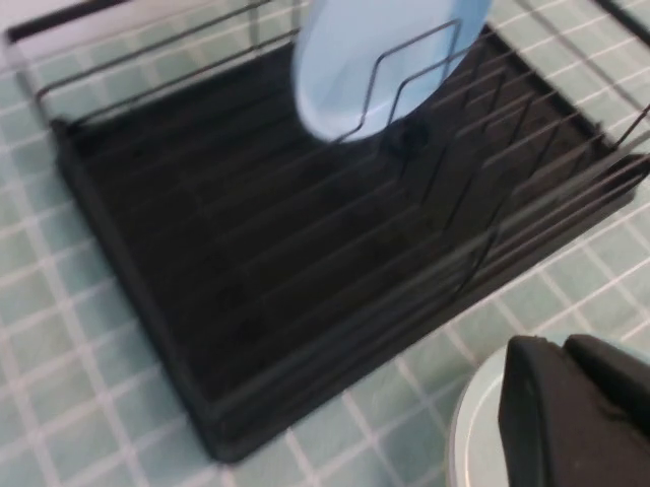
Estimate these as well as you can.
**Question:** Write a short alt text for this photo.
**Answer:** A pale blue plate standing in a black dish rack on a tiled surface.

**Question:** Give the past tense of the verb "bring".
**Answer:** Brought

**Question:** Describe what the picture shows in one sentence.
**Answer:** A black dish rack holding a pale blue plate stands on a light green tiled surface, with another pale, rounded dish at the lower right beside the dark gripper.

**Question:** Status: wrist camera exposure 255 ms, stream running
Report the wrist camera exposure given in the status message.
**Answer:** 255 ms

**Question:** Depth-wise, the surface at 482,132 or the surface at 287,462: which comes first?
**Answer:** the surface at 287,462

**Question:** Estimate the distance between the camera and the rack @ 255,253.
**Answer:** 487 millimeters

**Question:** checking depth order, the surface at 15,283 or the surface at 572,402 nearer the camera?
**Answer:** the surface at 572,402

